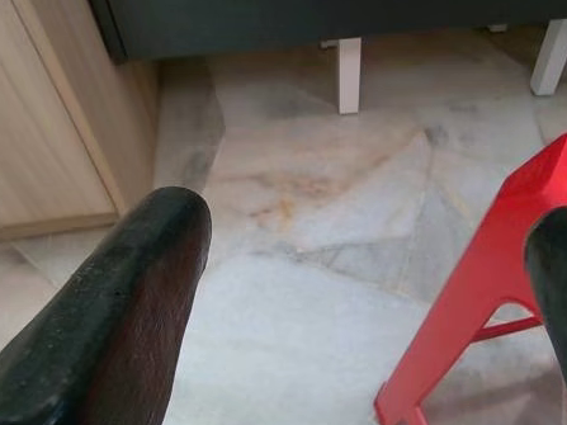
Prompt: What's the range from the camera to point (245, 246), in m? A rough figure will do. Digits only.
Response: 0.82

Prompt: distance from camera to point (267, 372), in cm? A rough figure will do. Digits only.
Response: 68

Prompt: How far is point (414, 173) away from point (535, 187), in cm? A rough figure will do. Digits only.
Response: 64

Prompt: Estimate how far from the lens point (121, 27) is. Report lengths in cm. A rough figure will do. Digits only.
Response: 73

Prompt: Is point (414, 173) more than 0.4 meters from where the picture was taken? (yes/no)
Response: Yes

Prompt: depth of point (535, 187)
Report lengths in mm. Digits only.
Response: 262

